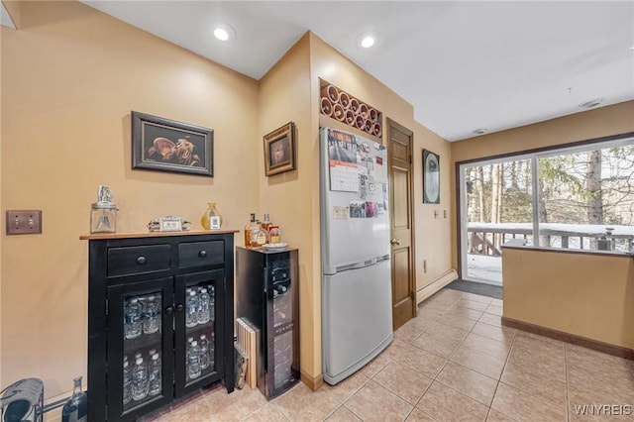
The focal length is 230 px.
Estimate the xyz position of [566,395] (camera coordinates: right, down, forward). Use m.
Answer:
(1.65, 1.23, 1.52)

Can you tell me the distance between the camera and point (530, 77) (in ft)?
7.54

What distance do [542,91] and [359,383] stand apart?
3479 mm

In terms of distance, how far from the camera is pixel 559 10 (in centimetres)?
153

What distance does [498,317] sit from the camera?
2691mm

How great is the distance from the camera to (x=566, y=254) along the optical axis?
226 centimetres

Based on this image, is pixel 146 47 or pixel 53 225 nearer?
pixel 53 225

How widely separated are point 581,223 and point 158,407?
4.87 meters

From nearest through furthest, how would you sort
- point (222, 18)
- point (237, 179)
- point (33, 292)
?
point (33, 292) → point (222, 18) → point (237, 179)

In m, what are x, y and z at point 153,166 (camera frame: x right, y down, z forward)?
(-1.16, -0.31, 1.63)

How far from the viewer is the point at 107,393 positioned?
1.23 m

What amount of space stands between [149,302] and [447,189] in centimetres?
449

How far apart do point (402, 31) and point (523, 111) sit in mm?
2459

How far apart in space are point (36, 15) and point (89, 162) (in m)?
0.86

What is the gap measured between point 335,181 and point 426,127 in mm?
2726

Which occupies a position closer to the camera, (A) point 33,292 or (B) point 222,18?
(A) point 33,292

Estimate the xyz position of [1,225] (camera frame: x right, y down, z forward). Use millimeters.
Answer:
(-1673, 76, 1219)

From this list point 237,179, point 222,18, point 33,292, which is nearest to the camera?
point 33,292

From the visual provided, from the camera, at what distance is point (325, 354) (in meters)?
1.67

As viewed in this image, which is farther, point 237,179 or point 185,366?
point 237,179

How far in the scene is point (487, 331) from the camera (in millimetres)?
2387

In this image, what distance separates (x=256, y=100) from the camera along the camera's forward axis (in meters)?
2.21

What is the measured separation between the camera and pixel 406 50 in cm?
190
